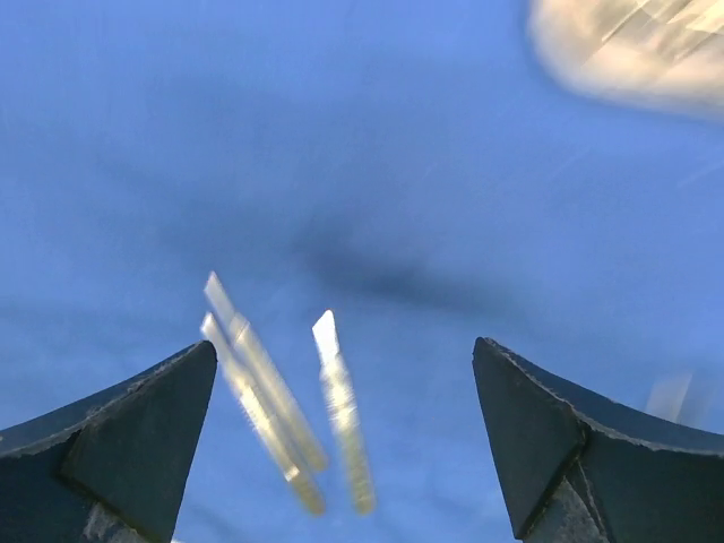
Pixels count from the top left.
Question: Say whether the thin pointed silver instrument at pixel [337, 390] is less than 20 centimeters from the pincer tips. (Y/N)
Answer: Y

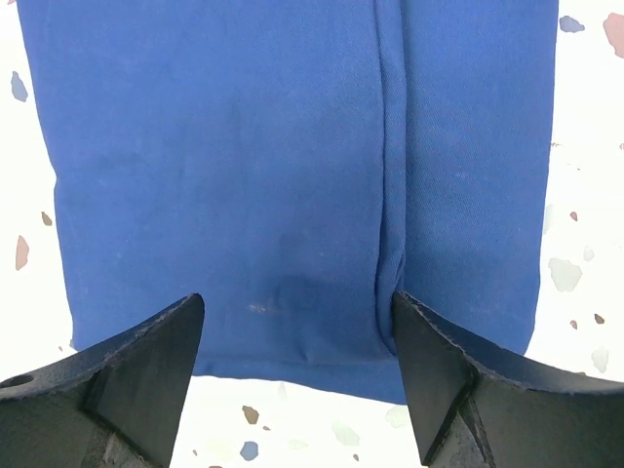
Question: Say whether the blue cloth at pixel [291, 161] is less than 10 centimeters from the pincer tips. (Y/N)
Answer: Y

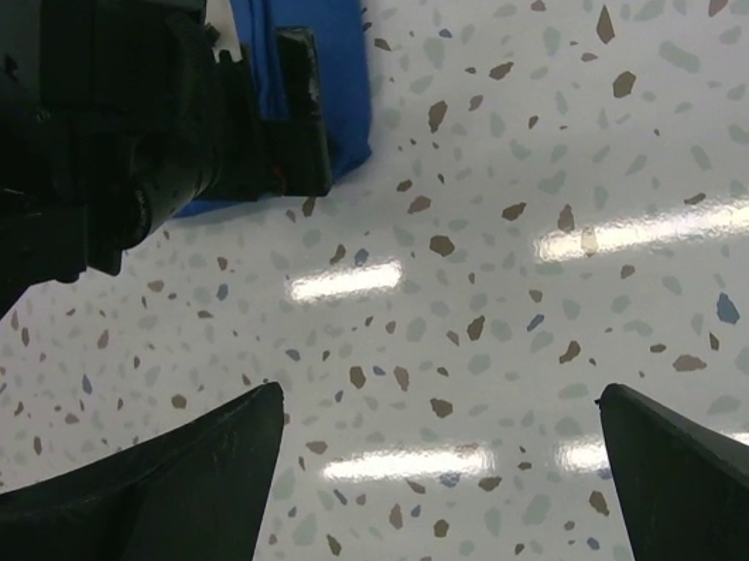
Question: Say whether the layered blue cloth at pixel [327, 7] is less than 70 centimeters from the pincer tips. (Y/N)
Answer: Y

